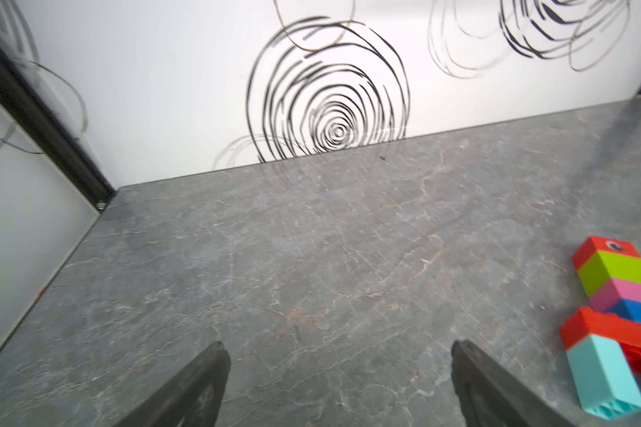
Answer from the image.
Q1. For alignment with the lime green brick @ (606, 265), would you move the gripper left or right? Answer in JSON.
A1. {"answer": "right"}

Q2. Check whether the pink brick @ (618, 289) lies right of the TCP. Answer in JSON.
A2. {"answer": true}

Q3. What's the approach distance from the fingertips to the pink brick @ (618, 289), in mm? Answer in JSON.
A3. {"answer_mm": 88}

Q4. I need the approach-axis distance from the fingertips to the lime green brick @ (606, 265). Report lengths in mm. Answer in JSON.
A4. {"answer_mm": 108}

